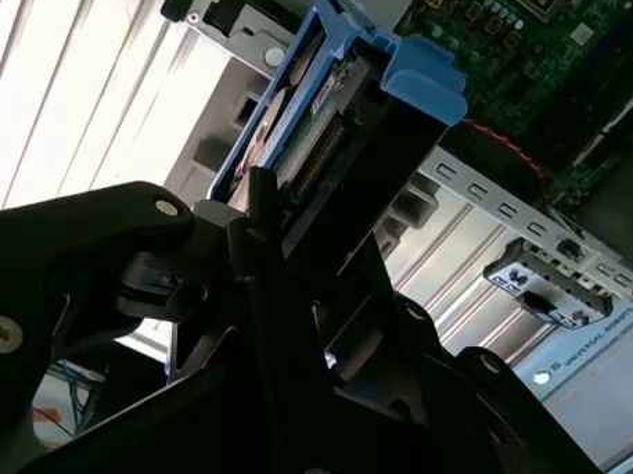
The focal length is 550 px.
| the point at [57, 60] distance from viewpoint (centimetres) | 43 |
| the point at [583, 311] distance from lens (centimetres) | 40 |
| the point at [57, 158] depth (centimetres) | 46 |
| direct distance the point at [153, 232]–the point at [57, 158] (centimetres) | 42 |
